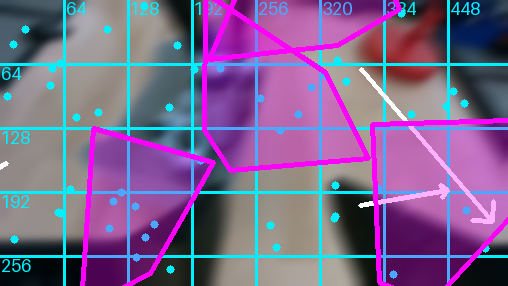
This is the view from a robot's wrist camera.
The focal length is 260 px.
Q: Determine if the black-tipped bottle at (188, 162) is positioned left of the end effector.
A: Yep
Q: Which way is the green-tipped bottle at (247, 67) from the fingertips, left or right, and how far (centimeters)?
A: 2.0 to the left
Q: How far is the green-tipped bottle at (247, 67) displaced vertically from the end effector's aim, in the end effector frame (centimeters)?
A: 3.7 up
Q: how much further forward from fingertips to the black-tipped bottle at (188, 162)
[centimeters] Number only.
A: 9.2
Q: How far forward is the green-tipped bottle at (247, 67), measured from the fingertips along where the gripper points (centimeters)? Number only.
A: 19.7
